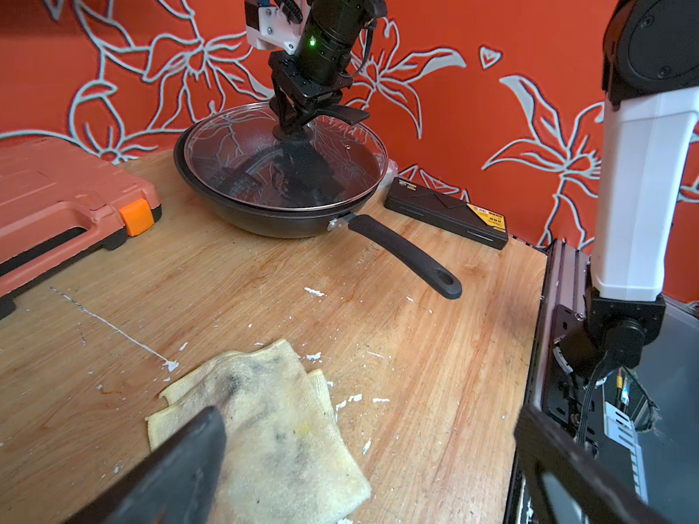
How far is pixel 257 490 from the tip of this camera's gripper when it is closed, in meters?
0.203

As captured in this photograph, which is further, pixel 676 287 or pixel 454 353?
pixel 676 287

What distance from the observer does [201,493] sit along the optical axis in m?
0.086

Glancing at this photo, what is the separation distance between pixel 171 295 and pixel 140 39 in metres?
0.415

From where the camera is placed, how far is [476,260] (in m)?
0.525

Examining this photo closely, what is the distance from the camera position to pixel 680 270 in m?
0.534

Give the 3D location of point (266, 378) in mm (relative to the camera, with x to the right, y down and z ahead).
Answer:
(-80, 106, 297)

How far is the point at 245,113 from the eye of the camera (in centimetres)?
53.4

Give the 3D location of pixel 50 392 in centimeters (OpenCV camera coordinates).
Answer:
(-26.8, 11.0, 28.8)

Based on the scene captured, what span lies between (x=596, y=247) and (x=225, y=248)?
47.1cm

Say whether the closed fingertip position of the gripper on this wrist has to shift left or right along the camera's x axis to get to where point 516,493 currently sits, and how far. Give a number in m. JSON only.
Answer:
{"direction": "right", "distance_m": 0.160}

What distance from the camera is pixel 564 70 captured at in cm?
48.6

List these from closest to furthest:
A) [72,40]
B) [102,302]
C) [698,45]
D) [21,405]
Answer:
[698,45] → [21,405] → [102,302] → [72,40]

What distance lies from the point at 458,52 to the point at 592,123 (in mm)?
283

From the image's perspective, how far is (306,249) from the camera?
466 mm

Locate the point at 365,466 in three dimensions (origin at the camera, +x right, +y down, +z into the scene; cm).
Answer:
(1.7, 18.3, 28.6)

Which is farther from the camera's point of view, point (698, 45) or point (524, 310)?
point (524, 310)

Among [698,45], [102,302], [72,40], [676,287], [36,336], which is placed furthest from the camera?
[676,287]

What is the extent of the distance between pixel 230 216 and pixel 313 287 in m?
0.147

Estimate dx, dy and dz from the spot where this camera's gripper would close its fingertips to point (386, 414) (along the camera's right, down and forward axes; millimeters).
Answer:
(34, 106, 222)

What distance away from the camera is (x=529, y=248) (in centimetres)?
57.8

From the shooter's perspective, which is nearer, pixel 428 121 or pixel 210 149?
pixel 210 149

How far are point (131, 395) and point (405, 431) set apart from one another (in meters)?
0.270

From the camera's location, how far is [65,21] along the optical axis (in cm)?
41.7

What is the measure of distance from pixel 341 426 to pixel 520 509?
0.612 feet

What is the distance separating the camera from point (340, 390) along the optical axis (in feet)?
1.082

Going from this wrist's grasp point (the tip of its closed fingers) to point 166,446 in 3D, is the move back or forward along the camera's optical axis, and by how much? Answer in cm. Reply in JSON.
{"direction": "back", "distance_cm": 2.0}
